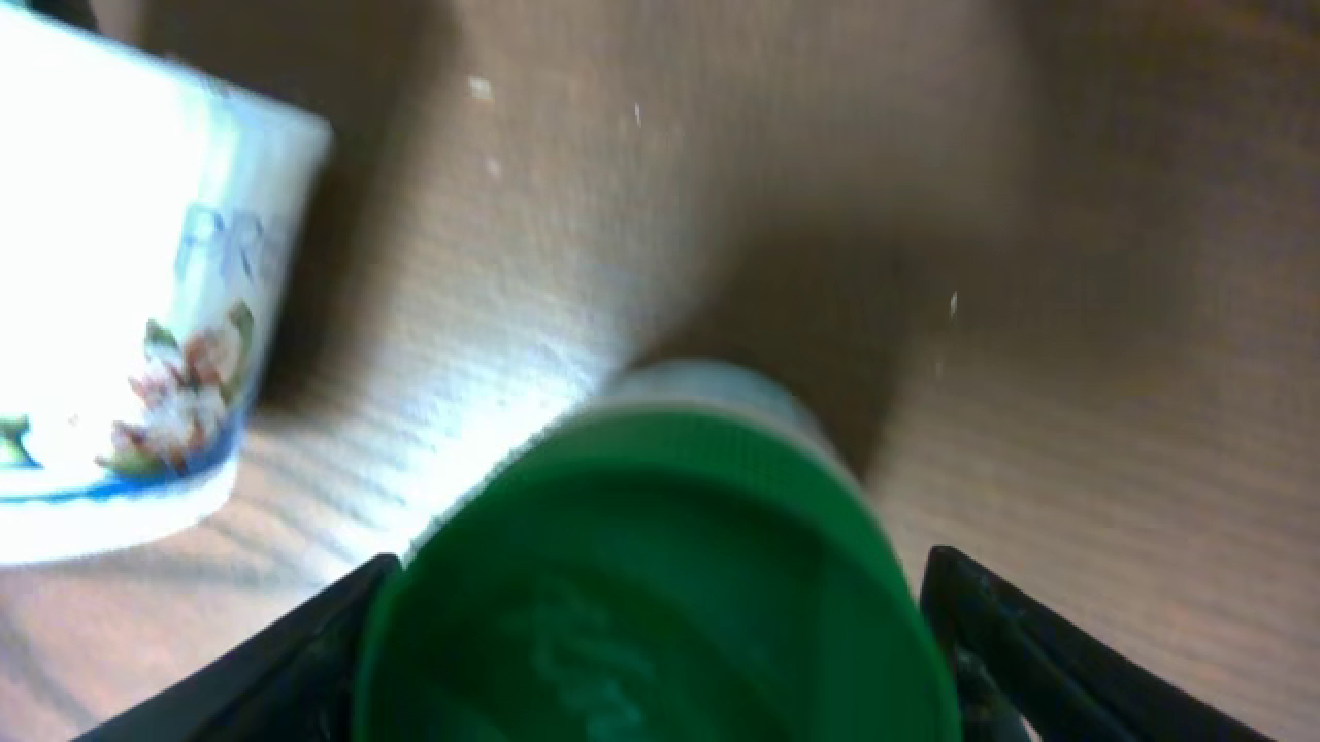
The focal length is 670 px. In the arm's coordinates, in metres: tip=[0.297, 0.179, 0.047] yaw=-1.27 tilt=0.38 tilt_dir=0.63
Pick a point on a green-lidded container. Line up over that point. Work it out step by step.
Green-lidded container: at (652, 596)
Spot straight below the gripper: (652, 613)
Gap right in the image ≈ 0.003 m
Gap up in the image ≈ 0.013 m
Image right, in the arm's axes = (cos(yaw), sin(yaw)) = (cos(-1.27), sin(-1.27)) = (0.296, -0.955)
Image up, in the arm's axes = (-sin(yaw), cos(yaw)) = (0.955, 0.296)
Move = gap right × image right + gap up × image up = 0.003 × (0.296, -0.955) + 0.013 × (0.955, 0.296) = (0.013, 0.001) m
Goal = tip + move = (0.297, 0.179) + (0.013, 0.001) = (0.310, 0.180) m
Distance to move = √(0.013² + 0.001²) = 0.013 m
Lined up already (within 0.02 m)? 0.013 < 0.02, so yes
